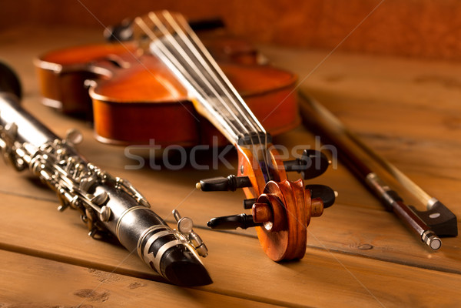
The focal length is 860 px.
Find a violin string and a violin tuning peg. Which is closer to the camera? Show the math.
Violin string: at (219, 78), depth ~ 71.2 cm
Violin tuning peg: at (223, 183), depth ~ 55.5 cm
Depths: 55.5 < 71.2
Closer: violin tuning peg
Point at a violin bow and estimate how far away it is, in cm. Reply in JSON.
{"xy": [369, 176], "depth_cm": 66.1}
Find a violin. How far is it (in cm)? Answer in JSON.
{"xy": [194, 96], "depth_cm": 68.3}
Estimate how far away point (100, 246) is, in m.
0.591
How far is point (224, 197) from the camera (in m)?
0.664
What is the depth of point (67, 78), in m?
0.816
